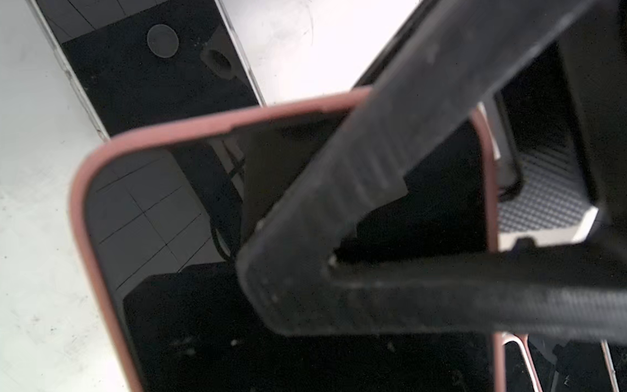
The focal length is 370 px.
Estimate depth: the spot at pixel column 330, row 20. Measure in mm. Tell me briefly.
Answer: About 214 millimetres.
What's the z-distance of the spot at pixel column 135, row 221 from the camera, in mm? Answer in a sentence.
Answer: The camera is 66 millimetres from the spot at pixel column 135, row 221.
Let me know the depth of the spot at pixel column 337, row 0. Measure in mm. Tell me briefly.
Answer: Estimated at 214 millimetres.
